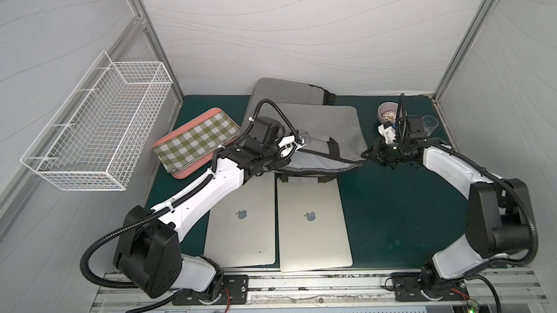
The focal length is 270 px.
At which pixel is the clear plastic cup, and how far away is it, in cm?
(428, 122), 109.7 cm
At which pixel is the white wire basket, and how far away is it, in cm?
(95, 140), 69.7 cm
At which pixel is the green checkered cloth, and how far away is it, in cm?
(179, 152), 104.1 cm
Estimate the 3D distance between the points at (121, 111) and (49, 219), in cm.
29.6
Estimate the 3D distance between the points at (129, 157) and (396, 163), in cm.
69.1
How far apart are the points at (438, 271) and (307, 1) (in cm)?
87.3
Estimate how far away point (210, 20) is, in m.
0.965
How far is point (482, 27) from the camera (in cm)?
98.0
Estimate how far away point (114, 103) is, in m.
0.775
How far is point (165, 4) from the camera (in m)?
0.925
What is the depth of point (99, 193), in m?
0.760
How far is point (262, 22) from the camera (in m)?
0.980
